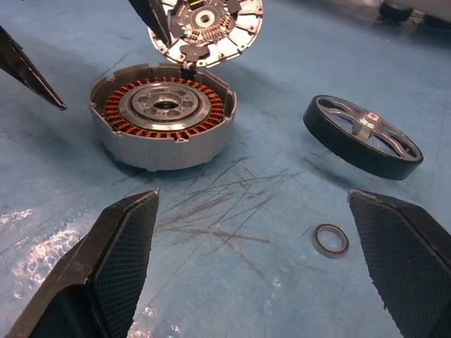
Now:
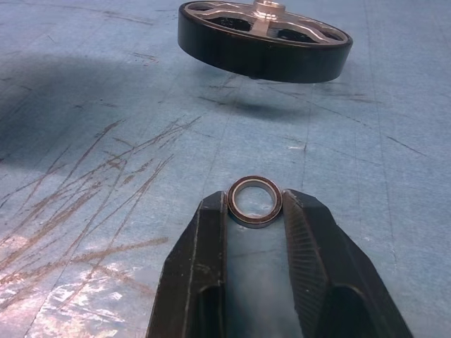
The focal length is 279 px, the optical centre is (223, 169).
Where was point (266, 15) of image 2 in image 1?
[367, 122]
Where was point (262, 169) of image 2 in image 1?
[336, 221]
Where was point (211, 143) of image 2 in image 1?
[306, 193]
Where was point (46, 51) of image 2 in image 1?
hidden
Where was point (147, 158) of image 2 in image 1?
[263, 187]
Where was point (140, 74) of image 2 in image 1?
[265, 128]
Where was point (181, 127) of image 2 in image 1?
[288, 175]
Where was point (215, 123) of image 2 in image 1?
[311, 180]
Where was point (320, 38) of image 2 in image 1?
[401, 152]
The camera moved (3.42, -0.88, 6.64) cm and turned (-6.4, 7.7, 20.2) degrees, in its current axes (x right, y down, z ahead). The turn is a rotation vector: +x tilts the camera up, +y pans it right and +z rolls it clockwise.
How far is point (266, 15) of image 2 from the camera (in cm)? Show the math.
Same point in image 1: (367, 122)
Lens distortion: small
Corrected for the turn = (367, 122) rotated by (6.4, -7.7, -20.2) degrees = (298, 53)
Parallax in y = 53 - 15 = 38 px
Pixels from centre = 53 - 169 = -116 px
Depth = (focal length * move down - pixels from centre * move ahead) / parallax = (279 * (-0.88) - (-116) * 6.64) / 38 = (-245.52 - (-770.24)) / 38 = 524.72 / 38 = 13.8 cm
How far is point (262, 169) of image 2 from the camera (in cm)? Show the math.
Same point in image 1: (336, 221)
Lens distortion: small
Corrected for the turn = (336, 221) rotated by (6.4, -7.7, -20.2) degrees = (299, 155)
Parallax in x = 299 - 262 = 37 px
Pixels from centre = 299 - 223 = 76 px
Depth = (focal length * move right - pixels from centre * move ahead) / parallax = (279 * 3.42 - 76 * 6.64) / 37 = (954.18 - 504.64) / 37 = 449.54 / 37 = 12.1 cm
